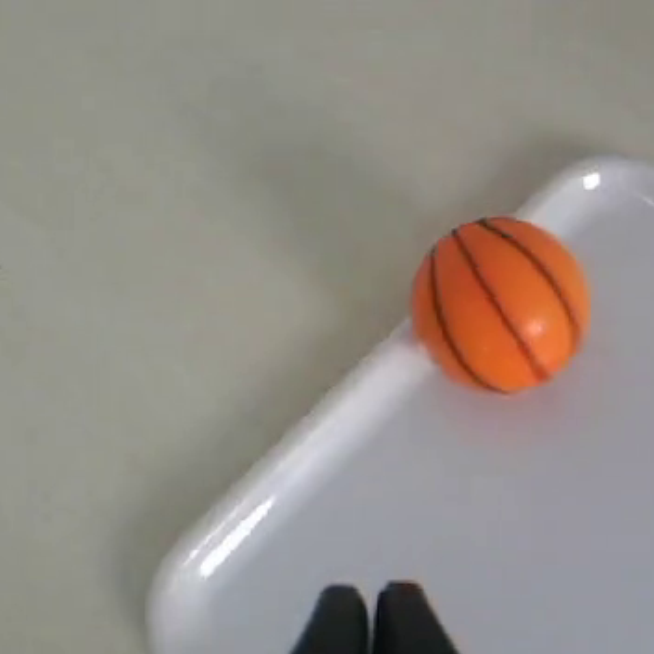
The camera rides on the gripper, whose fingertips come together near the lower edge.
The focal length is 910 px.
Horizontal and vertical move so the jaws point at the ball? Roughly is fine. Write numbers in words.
Right: four centimetres, up: zero centimetres.
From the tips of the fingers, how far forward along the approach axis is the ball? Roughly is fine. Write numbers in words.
Seventeen centimetres.
